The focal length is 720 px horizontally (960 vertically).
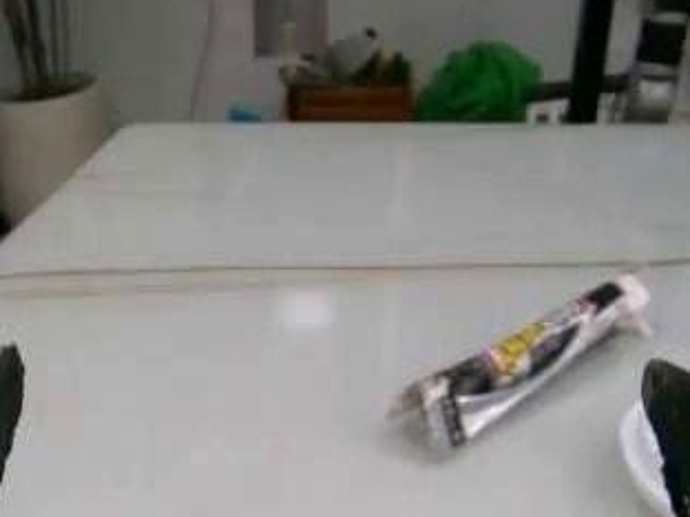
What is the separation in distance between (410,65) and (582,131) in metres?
1.479

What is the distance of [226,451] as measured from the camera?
414 mm

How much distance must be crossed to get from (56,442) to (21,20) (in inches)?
86.84

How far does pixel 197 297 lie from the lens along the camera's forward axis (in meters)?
0.568

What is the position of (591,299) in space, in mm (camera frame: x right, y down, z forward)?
(160, 21, 493)

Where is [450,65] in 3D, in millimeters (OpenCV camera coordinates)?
(311, -437, 2295)

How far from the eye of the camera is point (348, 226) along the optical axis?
26.52 inches

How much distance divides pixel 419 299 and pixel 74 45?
241.4 cm

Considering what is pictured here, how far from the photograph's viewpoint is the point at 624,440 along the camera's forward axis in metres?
0.398

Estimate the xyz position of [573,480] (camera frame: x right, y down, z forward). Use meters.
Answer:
(0.124, 0.091, 0.401)

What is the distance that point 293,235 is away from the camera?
66.2cm

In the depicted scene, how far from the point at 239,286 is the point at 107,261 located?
13.0cm

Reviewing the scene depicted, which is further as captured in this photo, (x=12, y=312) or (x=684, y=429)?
(x=12, y=312)

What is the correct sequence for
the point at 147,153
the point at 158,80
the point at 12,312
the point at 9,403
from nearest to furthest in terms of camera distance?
the point at 9,403 → the point at 12,312 → the point at 147,153 → the point at 158,80

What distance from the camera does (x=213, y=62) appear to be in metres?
2.608

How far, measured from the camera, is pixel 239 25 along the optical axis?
2.548m

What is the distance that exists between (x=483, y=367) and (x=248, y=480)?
0.482 ft

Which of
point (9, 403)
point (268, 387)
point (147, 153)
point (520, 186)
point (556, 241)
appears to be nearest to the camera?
point (9, 403)

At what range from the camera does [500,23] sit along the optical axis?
2499 mm

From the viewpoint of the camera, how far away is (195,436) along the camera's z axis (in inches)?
16.77

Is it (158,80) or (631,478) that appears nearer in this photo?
(631,478)

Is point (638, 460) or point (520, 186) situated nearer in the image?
point (638, 460)

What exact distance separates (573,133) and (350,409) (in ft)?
1.717
